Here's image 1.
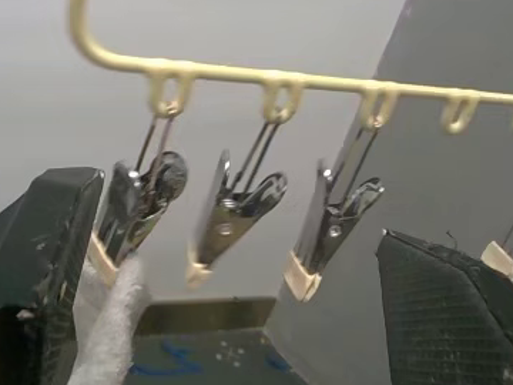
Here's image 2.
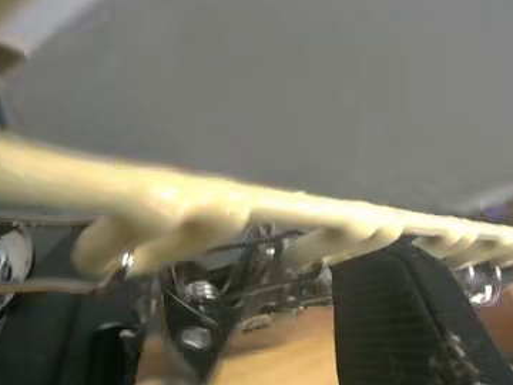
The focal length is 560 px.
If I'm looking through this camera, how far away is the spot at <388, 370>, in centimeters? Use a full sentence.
The spot at <388, 370> is at a depth of 7.5 centimeters.
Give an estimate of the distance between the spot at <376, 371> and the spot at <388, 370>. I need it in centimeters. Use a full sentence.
The vector from the spot at <376, 371> to the spot at <388, 370> has a length of 0.2 centimeters.
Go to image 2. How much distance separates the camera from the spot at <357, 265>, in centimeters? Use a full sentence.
Measured from the camera, the spot at <357, 265> is 8.8 centimeters away.
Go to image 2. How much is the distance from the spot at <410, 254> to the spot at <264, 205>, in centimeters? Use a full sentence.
Taking depth into account, the spot at <410, 254> and the spot at <264, 205> are 2.6 centimeters apart.
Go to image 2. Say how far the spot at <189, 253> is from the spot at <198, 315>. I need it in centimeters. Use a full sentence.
The spot at <189, 253> and the spot at <198, 315> sit about 1.6 centimeters from each other.
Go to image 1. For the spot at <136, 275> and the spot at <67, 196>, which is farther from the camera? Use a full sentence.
Of the pair the spot at <136, 275> and the spot at <67, 196>, the one farther out is the spot at <136, 275>.
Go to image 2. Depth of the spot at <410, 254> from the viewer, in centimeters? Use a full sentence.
The image puts the spot at <410, 254> at a depth of 8.5 centimeters.
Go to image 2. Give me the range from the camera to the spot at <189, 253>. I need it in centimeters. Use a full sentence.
The distance from the camera to the spot at <189, 253> is 7.3 centimeters.
